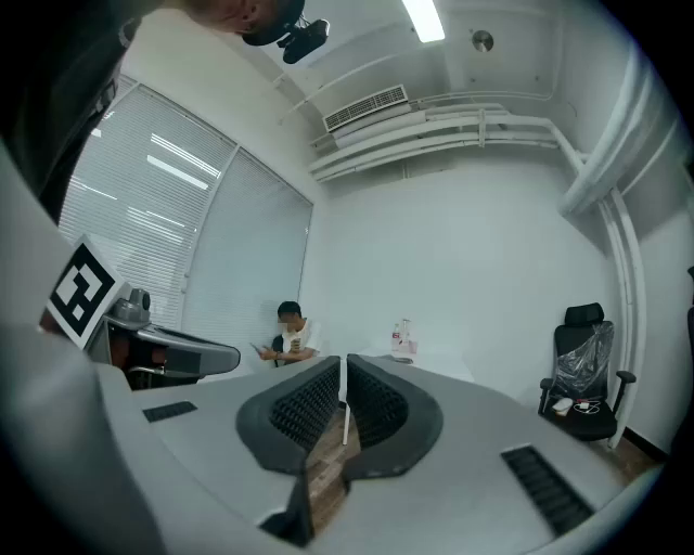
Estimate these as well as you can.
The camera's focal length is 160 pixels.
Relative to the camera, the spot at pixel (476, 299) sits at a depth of 1172 millimeters.
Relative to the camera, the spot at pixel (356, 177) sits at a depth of 2160 millimeters.
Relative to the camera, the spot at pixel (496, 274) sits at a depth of 1124 millimeters.
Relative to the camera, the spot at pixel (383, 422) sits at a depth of 64 millimeters.
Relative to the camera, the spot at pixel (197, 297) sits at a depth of 942 millimeters.
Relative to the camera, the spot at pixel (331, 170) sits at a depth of 1876 millimeters.
